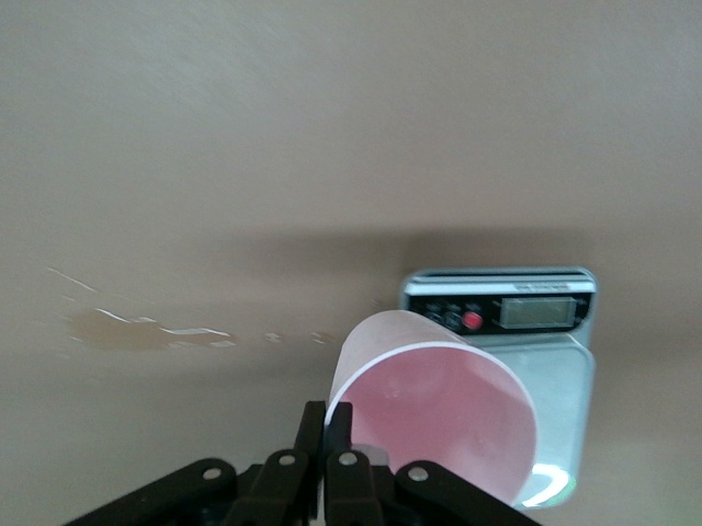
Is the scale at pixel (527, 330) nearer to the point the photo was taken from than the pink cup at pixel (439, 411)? Nope
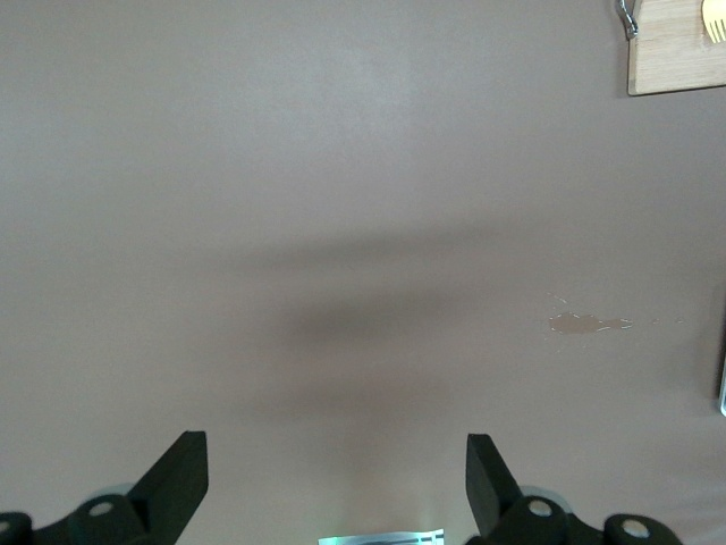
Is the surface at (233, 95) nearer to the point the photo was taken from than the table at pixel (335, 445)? Yep
